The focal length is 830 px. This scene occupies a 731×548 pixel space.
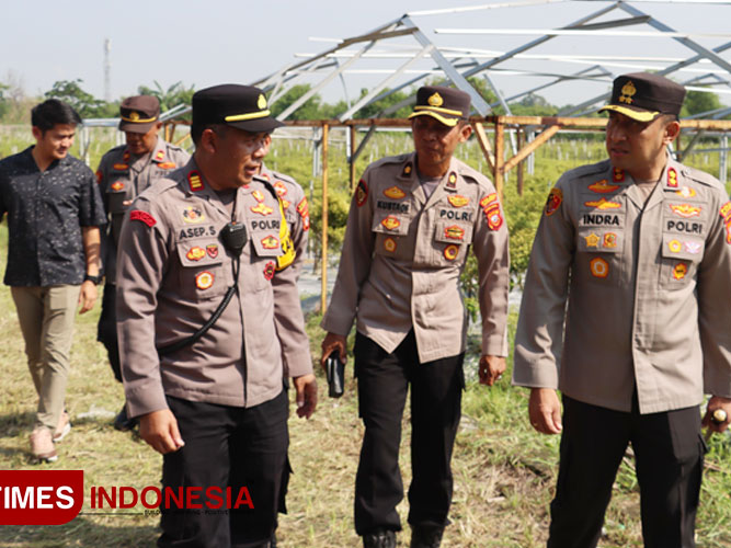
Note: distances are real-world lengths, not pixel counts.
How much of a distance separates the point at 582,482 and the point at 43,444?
2998mm

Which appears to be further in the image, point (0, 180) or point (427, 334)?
point (0, 180)

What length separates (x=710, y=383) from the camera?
2.69 meters

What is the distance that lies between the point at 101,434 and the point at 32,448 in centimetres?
49

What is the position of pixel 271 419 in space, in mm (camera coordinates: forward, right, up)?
(2640, -302, -464)

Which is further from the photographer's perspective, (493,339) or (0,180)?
(0,180)

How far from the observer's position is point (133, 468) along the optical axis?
4.34m

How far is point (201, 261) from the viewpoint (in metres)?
2.46

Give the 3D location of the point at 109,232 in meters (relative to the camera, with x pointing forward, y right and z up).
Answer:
(4.96, -1.54, 0.25)

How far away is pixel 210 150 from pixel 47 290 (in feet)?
7.98

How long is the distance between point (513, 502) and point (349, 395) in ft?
6.57

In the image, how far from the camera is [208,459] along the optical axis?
251 centimetres

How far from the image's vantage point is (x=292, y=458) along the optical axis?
451cm

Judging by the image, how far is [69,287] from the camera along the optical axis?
455 cm

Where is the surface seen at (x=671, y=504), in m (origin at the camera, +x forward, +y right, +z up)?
(2.54, 0.94, -0.71)

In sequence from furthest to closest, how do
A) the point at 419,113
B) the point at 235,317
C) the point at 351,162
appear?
the point at 351,162, the point at 419,113, the point at 235,317

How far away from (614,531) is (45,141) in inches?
135

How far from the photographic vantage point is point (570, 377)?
2682 mm

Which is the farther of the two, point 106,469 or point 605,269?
point 106,469

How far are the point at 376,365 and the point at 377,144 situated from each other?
25.9 meters

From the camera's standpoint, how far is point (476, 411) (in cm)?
520

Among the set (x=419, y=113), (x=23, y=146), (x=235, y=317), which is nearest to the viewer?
(x=235, y=317)

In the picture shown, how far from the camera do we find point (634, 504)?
378 centimetres
